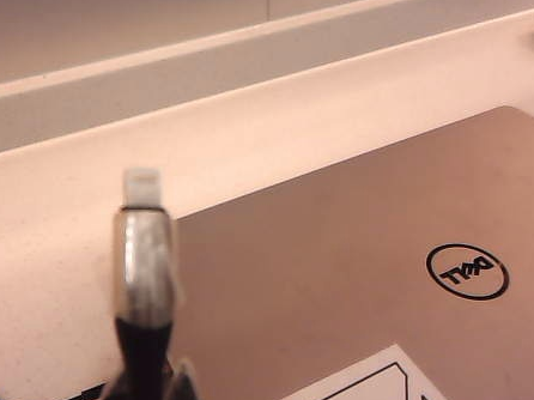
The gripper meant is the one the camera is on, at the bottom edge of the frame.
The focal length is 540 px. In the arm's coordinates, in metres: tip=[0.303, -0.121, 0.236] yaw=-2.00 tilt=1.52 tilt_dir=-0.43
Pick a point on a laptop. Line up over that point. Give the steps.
Laptop: pixel (431, 244)
Spot straight below the gripper: below the picture
Offset right in the picture ≈ 0.125 m
Offset up in the picture ≈ 0.180 m
Picture right, in the arm's axes = (cos(yaw), sin(yaw)) = (cos(-2.00), sin(-2.00)) = (-0.416, -0.909)
Picture up, in the arm's axes = (-sin(yaw), cos(yaw)) = (0.909, -0.416)
Move = offset right × picture right + offset up × picture up = 0.125 × (-0.416, -0.909) + 0.180 × (0.909, -0.416) = (0.112, -0.189) m
New position = tip + move = (0.303, -0.121) + (0.112, -0.189) = (0.415, -0.310) m
Distance to move = √(0.112² + (-0.189)²) = 0.220 m
Already lined up (within 0.02 m)? 0.220 ≥ 0.02, so no
